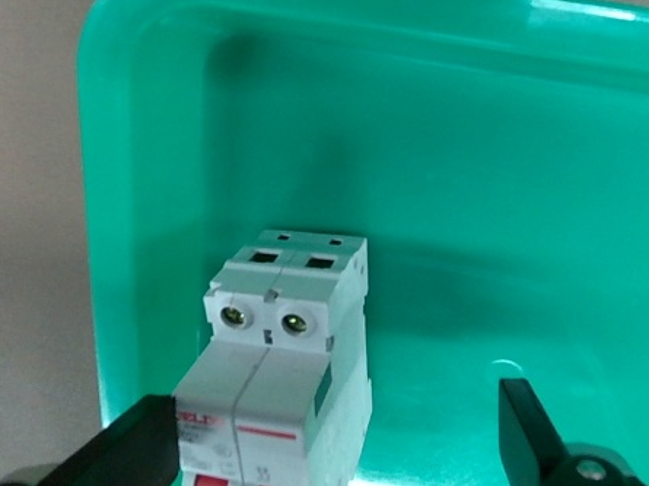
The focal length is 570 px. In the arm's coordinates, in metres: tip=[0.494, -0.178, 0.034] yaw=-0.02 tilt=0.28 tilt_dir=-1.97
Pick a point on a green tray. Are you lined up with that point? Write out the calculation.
Green tray: at (603, 197)
Where the gripper would land: (336, 391)
Gap right in the image ≈ 0.078 m
Gap up in the image ≈ 0.049 m
Image right, in the arm's axes = (cos(yaw), sin(yaw)) = (cos(-0.02), sin(-0.02)) = (1.000, -0.020)
Image up, in the arm's axes = (-sin(yaw), cos(yaw)) = (0.020, 1.000)
Move = gap right · image right + gap up · image up = 0.078 · (1.000, -0.020) + 0.049 · (0.020, 1.000) = (0.079, 0.047) m
Target = tip + move = (0.494, -0.178) + (0.079, 0.047) = (0.573, -0.131) m
Distance to move = √(0.079² + 0.047²) = 0.092 m
Lined up (within 0.02 m)? 0.092 ≥ 0.02, so no
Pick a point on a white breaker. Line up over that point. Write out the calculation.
White breaker: at (277, 402)
Where the gripper would land: (336, 391)
Gap right in the image ≈ -0.011 m
Gap up in the image ≈ 0.016 m
Image right, in the arm's axes = (cos(yaw), sin(yaw)) = (cos(-0.02), sin(-0.02)) = (1.000, -0.020)
Image up, in the arm's axes = (-sin(yaw), cos(yaw)) = (0.020, 1.000)
Move = gap right · image right + gap up · image up = -0.011 · (1.000, -0.020) + 0.016 · (0.020, 1.000) = (-0.011, 0.016) m
Target = tip + move = (0.494, -0.178) + (-0.011, 0.016) = (0.483, -0.162) m
Distance to move = √((-0.011)² + 0.016²) = 0.019 m
Already lined up (within 0.02 m)? 0.019 < 0.02, so yes
